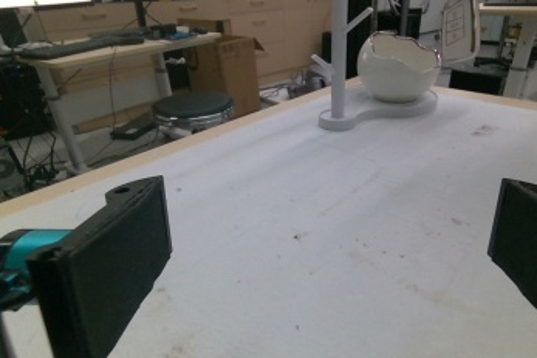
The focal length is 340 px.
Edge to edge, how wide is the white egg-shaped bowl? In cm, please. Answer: Approximately 12.4 centimeters.
